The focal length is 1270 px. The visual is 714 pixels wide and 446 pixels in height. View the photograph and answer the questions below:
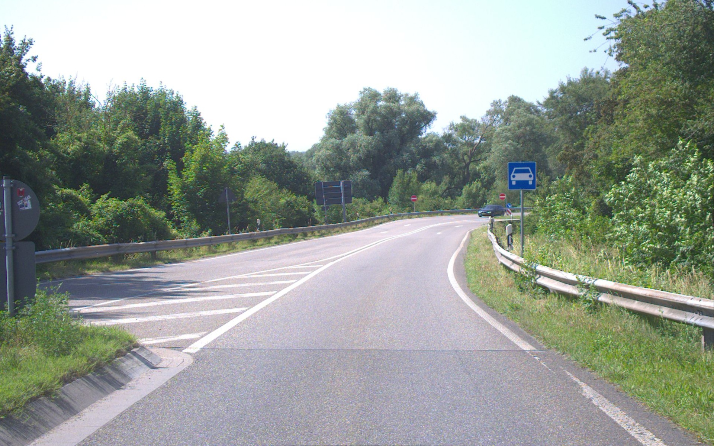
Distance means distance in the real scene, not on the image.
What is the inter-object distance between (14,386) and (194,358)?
12.6ft

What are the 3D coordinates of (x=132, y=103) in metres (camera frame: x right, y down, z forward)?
(-13.10, -6.72, 75.28)

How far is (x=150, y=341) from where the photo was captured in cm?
1411

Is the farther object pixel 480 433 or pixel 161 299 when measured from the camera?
pixel 161 299

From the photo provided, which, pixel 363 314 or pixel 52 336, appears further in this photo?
pixel 363 314

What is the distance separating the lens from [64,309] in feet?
39.1

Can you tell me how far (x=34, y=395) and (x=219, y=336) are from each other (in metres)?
6.05

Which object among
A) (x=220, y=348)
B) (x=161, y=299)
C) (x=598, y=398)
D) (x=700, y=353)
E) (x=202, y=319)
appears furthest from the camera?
(x=161, y=299)

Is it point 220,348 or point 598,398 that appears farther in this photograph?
point 220,348

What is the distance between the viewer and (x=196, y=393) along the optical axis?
10505mm

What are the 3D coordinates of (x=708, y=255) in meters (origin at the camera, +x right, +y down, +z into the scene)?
(6.86, 0.70, 24.72)

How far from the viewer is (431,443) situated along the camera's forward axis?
8216 mm

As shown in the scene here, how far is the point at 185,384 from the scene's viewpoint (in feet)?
35.8

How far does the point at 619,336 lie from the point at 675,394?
4.40 m

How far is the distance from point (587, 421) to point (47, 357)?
438cm

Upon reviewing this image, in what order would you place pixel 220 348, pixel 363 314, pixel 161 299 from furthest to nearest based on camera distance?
pixel 161 299
pixel 363 314
pixel 220 348

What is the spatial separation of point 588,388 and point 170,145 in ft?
208

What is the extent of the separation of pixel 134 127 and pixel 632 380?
52770mm

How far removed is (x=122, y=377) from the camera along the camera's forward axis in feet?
35.5

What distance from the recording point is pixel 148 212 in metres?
53.0

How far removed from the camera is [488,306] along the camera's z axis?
2054 centimetres

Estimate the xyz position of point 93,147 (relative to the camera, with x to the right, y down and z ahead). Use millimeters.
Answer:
(-12480, -3387, 60953)

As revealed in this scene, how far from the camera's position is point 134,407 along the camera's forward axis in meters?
9.65
